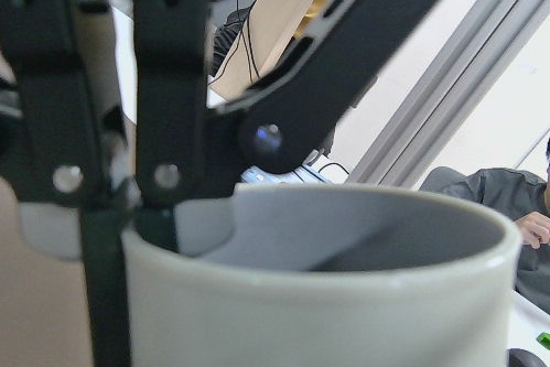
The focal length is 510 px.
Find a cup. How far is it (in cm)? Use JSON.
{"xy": [351, 305], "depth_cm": 8.3}
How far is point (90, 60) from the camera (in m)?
0.096
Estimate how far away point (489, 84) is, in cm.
49.9
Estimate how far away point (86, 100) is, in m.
0.095
